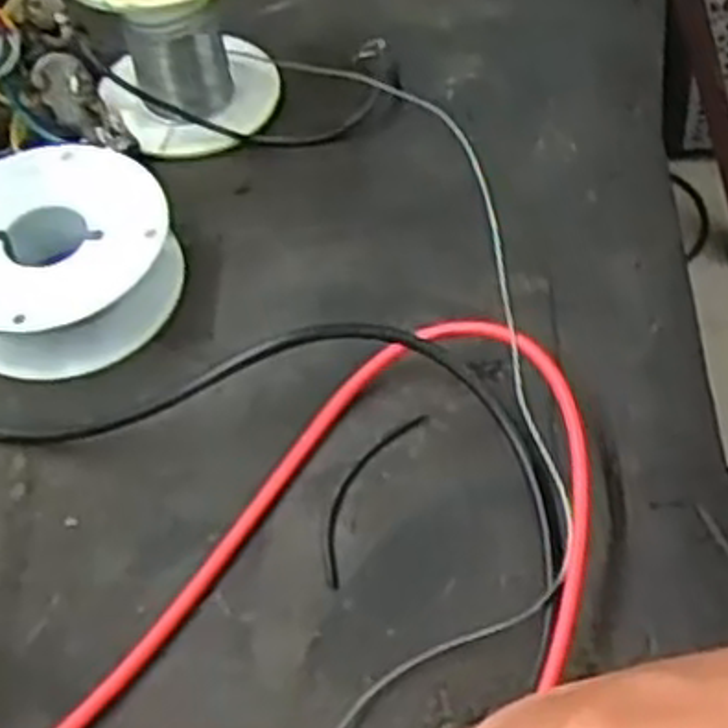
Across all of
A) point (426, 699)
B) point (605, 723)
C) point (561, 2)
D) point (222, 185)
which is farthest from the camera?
point (561, 2)

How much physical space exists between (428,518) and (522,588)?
0.092 feet

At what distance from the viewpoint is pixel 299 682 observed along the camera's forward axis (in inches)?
10.53

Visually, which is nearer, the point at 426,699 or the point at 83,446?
the point at 426,699

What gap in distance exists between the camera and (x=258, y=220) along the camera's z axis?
0.347m

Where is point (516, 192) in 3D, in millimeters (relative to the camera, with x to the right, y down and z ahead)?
(44, -49, 352)

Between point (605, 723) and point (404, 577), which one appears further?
point (404, 577)

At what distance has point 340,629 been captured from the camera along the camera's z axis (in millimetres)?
273

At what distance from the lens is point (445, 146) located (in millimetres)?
351

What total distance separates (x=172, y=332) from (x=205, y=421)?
0.031 m

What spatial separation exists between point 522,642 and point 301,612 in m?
0.049

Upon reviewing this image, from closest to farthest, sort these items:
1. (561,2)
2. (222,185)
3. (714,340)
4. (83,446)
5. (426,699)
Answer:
(426,699), (83,446), (222,185), (561,2), (714,340)

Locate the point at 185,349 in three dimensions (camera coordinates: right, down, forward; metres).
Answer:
(-0.045, -0.004, 0.322)

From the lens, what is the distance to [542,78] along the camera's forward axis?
378 millimetres

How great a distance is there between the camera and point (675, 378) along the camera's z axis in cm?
31.0

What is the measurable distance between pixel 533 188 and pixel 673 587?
5.06 inches

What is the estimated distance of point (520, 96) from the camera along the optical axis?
0.373 metres

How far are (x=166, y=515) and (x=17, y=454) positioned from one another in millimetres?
41

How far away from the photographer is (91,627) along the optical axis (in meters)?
0.278

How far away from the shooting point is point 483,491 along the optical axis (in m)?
0.290

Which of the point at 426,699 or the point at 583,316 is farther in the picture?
the point at 583,316

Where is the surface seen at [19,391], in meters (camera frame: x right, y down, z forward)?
(-0.086, 0.007, 0.319)

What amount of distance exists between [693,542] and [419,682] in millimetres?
71
